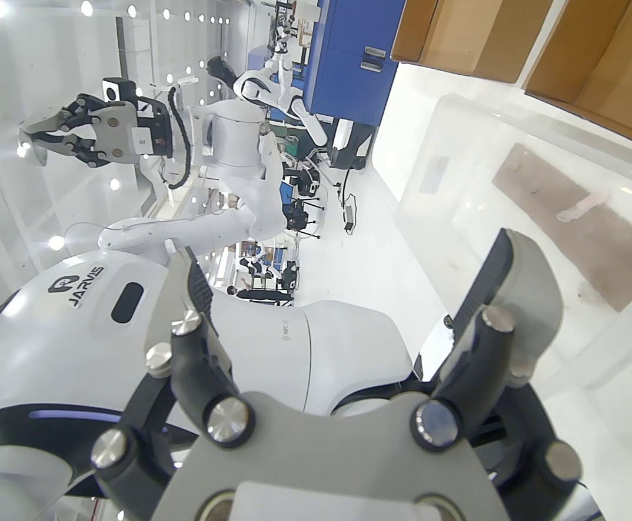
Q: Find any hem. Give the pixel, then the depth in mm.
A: hem not found
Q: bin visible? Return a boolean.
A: true
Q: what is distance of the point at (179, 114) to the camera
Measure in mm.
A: 347
